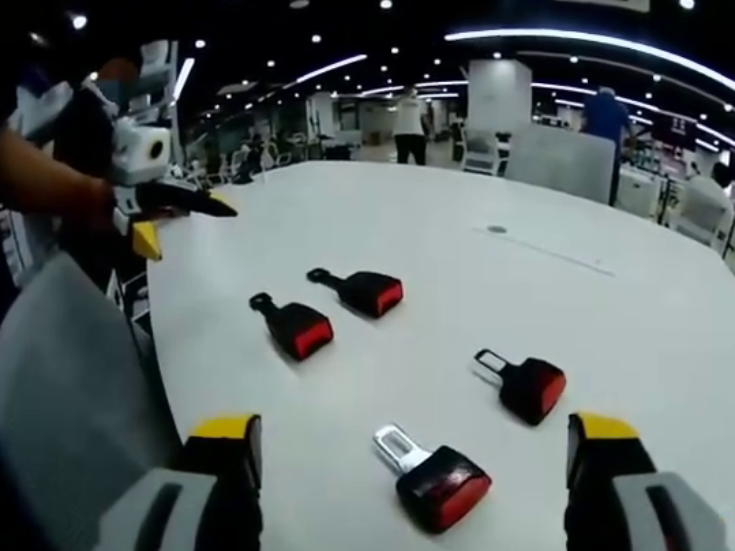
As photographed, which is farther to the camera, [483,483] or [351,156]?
[351,156]

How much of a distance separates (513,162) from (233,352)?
1.206m

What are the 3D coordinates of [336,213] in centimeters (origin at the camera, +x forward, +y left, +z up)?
(69.3, 7.8, 15.2)

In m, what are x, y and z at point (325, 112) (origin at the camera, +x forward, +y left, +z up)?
(5.885, 1.073, 3.779)

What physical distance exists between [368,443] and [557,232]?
0.563 meters

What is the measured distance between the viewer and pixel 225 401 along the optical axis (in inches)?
9.13

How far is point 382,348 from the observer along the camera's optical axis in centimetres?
28.1

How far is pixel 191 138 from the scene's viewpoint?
4.915 meters

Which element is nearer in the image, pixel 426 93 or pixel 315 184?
pixel 315 184

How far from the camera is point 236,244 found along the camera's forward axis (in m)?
0.584

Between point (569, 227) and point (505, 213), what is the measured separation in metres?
0.163

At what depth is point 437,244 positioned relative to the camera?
0.484m

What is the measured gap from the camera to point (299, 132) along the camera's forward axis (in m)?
5.801

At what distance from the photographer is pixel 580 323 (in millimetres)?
270

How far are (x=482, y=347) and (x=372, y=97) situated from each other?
6.974 meters

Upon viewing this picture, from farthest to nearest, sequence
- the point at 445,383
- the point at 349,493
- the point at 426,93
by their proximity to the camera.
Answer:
the point at 426,93, the point at 445,383, the point at 349,493

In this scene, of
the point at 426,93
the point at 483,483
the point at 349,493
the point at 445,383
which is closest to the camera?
the point at 483,483

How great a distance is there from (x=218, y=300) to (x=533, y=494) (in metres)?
0.440

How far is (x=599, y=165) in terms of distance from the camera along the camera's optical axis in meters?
0.773

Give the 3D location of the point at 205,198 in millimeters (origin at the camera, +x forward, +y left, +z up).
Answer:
(304, 201, 95)

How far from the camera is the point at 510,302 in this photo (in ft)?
1.065

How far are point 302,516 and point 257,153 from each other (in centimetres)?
609.4

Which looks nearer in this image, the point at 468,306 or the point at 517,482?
the point at 517,482
